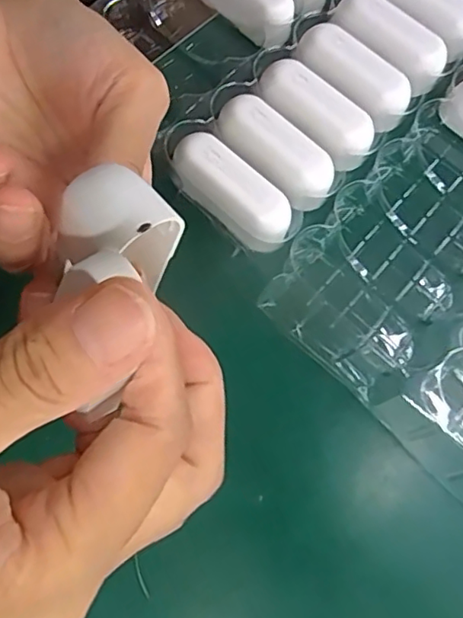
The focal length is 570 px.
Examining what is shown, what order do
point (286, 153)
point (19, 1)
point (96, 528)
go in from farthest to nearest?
point (286, 153)
point (19, 1)
point (96, 528)

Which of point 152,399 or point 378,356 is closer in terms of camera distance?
point 152,399

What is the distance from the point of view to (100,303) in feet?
0.345

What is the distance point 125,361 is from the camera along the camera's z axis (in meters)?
0.108

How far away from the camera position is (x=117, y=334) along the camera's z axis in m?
0.104

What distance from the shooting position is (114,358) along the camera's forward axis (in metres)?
0.107

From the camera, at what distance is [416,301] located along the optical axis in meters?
0.278

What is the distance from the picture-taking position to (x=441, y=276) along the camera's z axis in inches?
11.06

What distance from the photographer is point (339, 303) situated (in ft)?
0.886

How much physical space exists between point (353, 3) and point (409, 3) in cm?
2.9

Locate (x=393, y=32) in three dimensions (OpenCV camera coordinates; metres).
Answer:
(0.082, -0.140, 0.281)

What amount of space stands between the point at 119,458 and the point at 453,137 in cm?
24.9

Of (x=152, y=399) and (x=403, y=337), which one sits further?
(x=403, y=337)

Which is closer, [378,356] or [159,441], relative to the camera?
[159,441]

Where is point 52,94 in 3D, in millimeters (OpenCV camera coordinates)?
(-63, -75, 185)

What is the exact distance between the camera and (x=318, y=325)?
0.266 m

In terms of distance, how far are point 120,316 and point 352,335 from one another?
0.180 m

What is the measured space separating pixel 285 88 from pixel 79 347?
20.4 cm

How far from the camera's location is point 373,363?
26.5 cm

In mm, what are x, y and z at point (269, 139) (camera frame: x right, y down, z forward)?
(17, -78, 257)

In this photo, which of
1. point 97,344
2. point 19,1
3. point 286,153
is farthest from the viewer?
point 286,153

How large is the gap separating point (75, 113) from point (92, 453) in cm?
11.3
